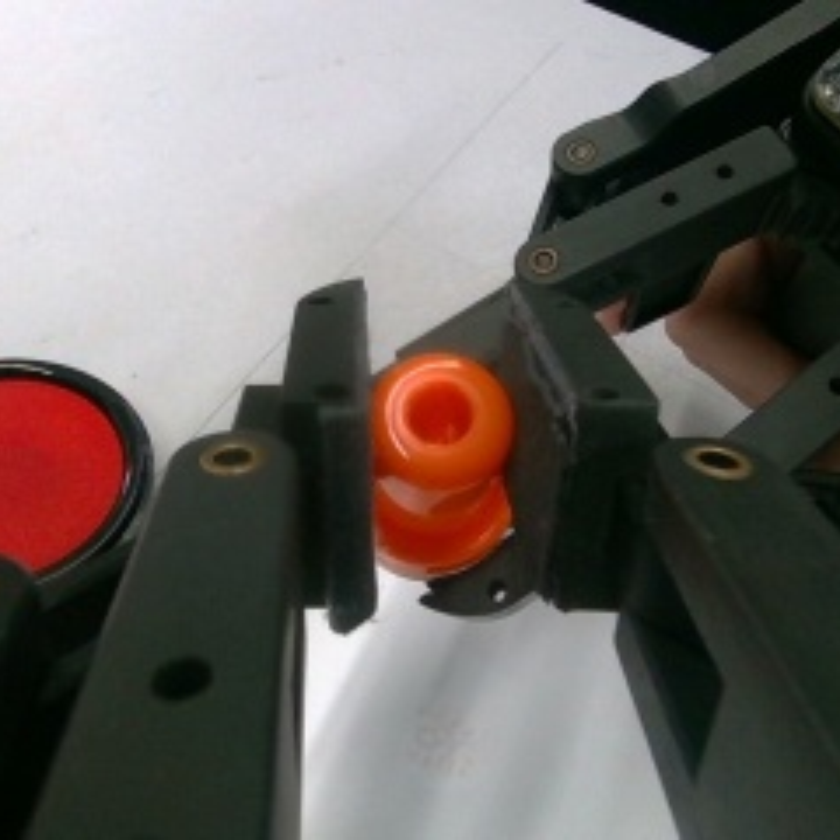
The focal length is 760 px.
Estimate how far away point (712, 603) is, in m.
0.06
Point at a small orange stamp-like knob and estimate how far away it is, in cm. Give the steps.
Location: (439, 404)
Edges: (442, 355), (442, 575)
Apparent size = 575 - 355 = 220 px
Real size ≈ 3.1 cm
Distance from the camera = focal length * real size / apparent size = 760 * 3.1 / 220 = 10.7 cm
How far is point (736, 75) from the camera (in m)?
0.13
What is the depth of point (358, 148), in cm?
29.7
